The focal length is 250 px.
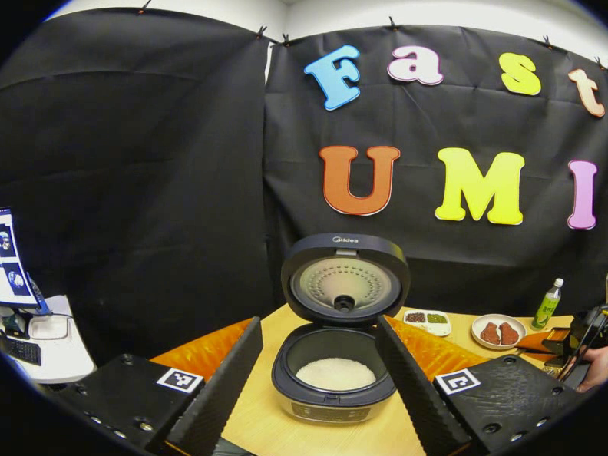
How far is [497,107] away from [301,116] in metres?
0.778

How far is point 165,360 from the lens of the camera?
84mm

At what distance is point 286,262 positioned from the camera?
0.371 metres

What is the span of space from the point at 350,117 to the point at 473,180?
0.528 metres

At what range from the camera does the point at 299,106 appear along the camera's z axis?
908 mm

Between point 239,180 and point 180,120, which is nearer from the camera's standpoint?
point 180,120

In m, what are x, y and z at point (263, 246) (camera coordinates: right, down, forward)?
(-0.175, 0.089, 1.049)

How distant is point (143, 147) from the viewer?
0.636 m

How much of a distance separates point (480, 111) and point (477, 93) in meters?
0.086

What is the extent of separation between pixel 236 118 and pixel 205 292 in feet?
2.559

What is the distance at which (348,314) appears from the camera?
0.446 meters

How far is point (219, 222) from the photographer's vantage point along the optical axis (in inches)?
35.18

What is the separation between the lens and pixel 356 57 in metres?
0.759

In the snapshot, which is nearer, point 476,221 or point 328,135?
point 476,221

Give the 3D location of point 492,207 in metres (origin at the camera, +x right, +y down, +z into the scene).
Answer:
(0.644, -0.071, 0.660)

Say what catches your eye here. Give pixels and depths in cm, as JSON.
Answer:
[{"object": "open black rice cooker", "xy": [336, 363], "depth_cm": 44.8}]

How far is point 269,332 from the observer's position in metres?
0.621

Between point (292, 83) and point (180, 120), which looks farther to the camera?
point (292, 83)
